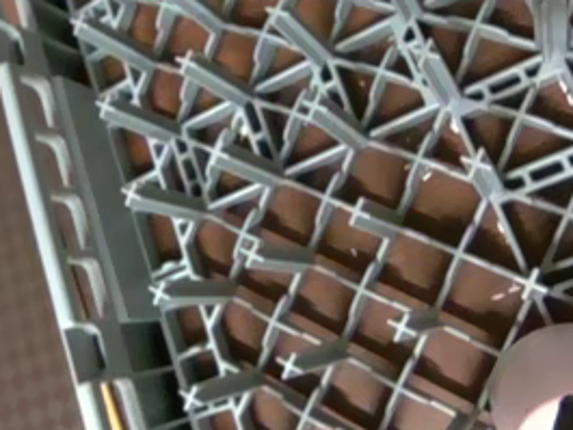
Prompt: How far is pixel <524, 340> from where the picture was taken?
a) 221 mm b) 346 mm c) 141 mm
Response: b) 346 mm

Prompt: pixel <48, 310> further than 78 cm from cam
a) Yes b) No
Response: b) No

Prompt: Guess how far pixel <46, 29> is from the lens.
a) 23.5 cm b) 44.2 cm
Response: b) 44.2 cm

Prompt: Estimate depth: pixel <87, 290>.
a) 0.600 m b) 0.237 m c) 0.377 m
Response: c) 0.377 m

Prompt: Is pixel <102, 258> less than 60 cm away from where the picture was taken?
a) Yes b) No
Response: a) Yes

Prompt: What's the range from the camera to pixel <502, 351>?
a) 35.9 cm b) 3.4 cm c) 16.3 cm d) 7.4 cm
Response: a) 35.9 cm

